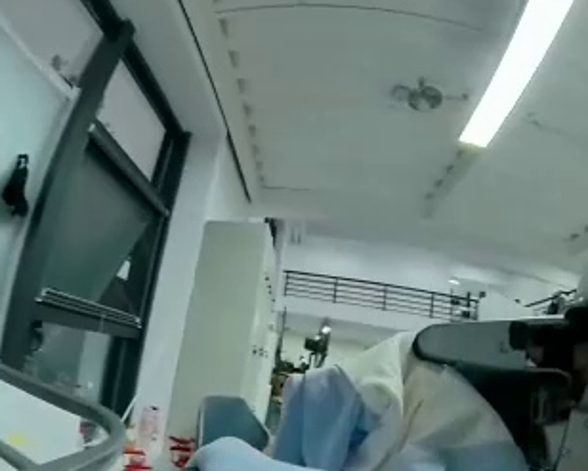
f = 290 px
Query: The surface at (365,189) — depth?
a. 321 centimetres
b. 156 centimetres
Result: a
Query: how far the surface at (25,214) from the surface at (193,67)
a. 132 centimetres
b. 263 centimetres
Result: a
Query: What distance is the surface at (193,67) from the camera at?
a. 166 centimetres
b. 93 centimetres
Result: a
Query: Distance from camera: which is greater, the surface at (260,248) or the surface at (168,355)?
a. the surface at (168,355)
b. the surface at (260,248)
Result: b
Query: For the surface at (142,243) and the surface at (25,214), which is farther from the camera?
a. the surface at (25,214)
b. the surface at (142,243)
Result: b
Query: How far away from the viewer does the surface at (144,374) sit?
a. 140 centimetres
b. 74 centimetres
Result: a
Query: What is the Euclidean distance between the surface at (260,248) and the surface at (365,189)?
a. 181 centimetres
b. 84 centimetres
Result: a
